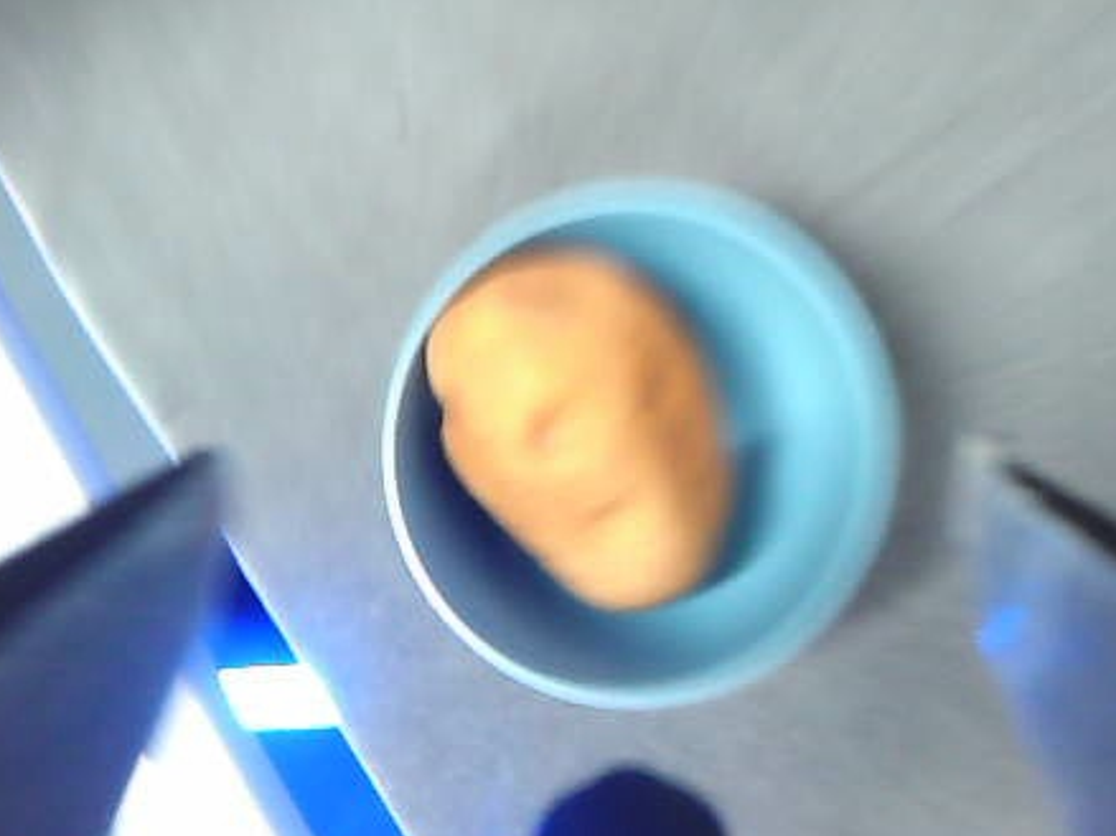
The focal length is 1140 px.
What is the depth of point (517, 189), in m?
0.34
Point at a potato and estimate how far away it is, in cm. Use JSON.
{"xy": [583, 423], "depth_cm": 26.0}
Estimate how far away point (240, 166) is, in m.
0.35
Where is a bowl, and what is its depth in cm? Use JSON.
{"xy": [824, 410], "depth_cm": 29.2}
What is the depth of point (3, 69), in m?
0.37
